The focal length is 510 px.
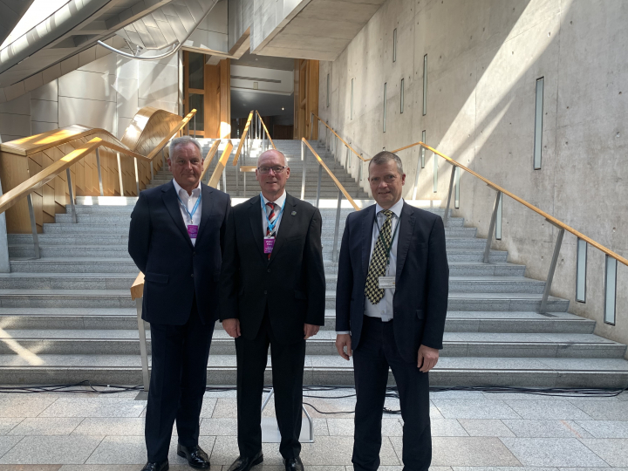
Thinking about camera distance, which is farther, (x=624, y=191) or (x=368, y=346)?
(x=624, y=191)

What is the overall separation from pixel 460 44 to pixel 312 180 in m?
4.60

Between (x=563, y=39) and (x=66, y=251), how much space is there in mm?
5336

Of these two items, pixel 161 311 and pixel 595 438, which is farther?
pixel 595 438

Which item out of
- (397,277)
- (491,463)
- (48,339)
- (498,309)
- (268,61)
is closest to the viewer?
(397,277)

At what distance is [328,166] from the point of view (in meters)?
12.2

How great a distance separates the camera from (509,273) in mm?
5358

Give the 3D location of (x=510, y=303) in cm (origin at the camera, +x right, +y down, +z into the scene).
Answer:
(176, 61, 464)

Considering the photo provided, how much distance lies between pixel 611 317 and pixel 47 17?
846 cm

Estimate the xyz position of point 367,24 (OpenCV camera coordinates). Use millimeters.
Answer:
(1097, -4325, 10505)

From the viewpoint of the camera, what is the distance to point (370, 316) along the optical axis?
2179mm

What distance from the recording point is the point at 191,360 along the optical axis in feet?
8.08

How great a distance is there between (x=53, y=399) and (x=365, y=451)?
217cm

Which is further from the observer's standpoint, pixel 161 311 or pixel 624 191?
pixel 624 191

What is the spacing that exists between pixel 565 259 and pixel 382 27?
641 centimetres

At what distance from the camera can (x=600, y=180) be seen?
435 centimetres

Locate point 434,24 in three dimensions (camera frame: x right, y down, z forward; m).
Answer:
(1.73, -3.03, 7.40)

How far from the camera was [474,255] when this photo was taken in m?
5.74

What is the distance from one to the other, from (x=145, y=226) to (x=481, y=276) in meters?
3.87

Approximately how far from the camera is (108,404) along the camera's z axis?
10.4 ft

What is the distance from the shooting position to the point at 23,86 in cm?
982

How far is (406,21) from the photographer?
27.7 feet

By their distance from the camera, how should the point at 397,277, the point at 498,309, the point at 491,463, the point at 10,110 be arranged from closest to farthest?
the point at 397,277 → the point at 491,463 → the point at 498,309 → the point at 10,110
